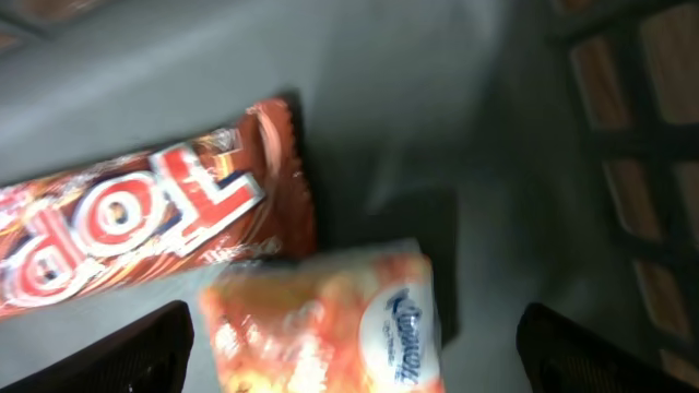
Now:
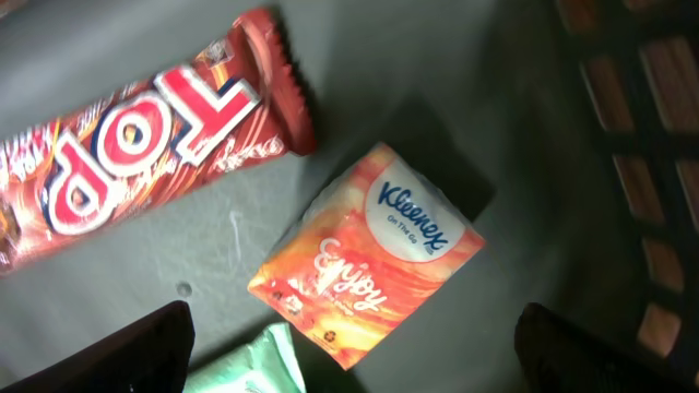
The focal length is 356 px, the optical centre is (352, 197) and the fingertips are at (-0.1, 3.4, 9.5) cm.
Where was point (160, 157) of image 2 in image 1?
[143, 242]
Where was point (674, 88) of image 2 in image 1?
out of view
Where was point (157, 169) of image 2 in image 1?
[139, 254]
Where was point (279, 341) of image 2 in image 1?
out of view
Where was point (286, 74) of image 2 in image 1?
[295, 168]
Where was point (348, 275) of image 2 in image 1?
out of view
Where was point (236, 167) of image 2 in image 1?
[225, 261]
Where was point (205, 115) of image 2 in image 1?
[202, 206]
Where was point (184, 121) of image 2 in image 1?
[177, 209]
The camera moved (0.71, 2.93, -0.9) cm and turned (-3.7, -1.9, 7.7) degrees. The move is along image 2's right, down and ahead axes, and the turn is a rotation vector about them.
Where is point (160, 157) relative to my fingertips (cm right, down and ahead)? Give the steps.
Same point in image 1: (143, 242)
Lens distortion: small
With the camera's turn undone = (143, 242) rotated by (3.7, 1.9, -7.7) degrees = (166, 244)
Disparity in y = 244 - 157 = 87 px
Pixels from centre = 244 - 197 = 47 px
Depth = (focal length * move down - pixels from centre * move ahead) / disparity = (356 * 2.93 - 47 * (-0.9)) / 87 = (1043.08 - (-42.3)) / 87 = 1085.38 / 87 = 12.5 cm
Right of the camera = (x - centre x) * depth / focal length = (160 - 352) * 12.5 / 356 = -6.7 cm
Down from the camera = (y - centre y) * depth / focal length = (157 - 197) * 12.5 / 356 = -1.4 cm
Offset = (right, down, depth) - fingertips = (-6.7, -1.4, 12.5) - (-0.1, 3.4, 9.5) = (-6.6, -4.8, 3.0) cm
Is that point where the fingertips would close? no
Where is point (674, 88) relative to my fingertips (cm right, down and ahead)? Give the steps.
Same point in image 1: out of view, so can't triangulate
Depth ≈ 9.8 cm
Right of the camera = (x - centre x) * depth / focal length = (674 - 352) * 9.8 / 356 = 8.9 cm
Down from the camera = (y - centre y) * depth / focal length = (88 - 197) * 9.8 / 356 = -3.0 cm
Offset = (right, down, depth) - fingertips = (8.9, -3.0, 9.8) - (-0.1, 3.4, 9.5) = (9.0, -6.4, 0.3) cm
Is that point where the fingertips would close? no
